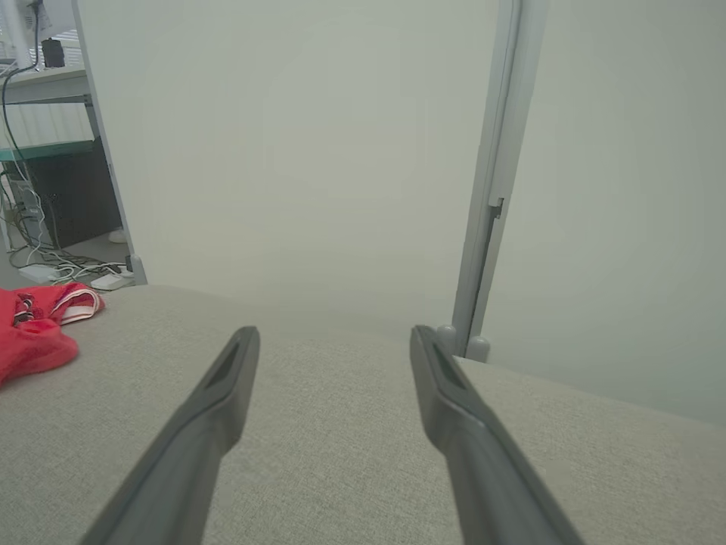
camera range to the surface at (115, 213): 7 ft
sensor-to-surface at (74, 255) distance: 6 ft
the surface at (70, 230) or the surface at (49, 19) farther away: the surface at (70, 230)
sensor-to-surface at (312, 415) distance: 1 ft
